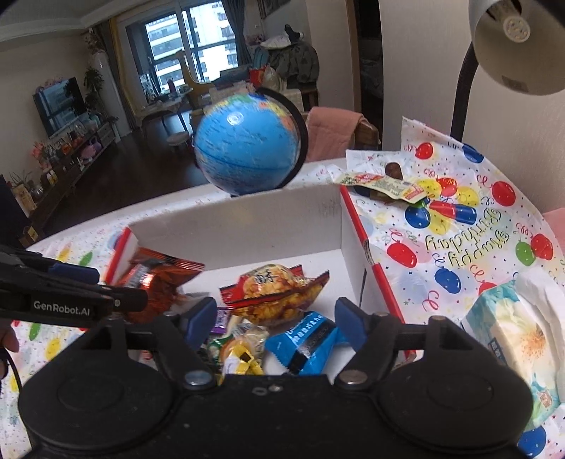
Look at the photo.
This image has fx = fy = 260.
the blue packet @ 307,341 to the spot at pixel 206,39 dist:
194.6 inches.
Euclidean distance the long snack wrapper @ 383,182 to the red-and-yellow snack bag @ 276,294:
11.4 inches.
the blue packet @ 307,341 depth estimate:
9.0 inches.
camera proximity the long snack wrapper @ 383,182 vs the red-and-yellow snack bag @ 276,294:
The red-and-yellow snack bag.
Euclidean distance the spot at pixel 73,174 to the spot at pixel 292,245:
134.9 inches.
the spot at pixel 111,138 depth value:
135.0 inches.
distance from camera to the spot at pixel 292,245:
13.9 inches.
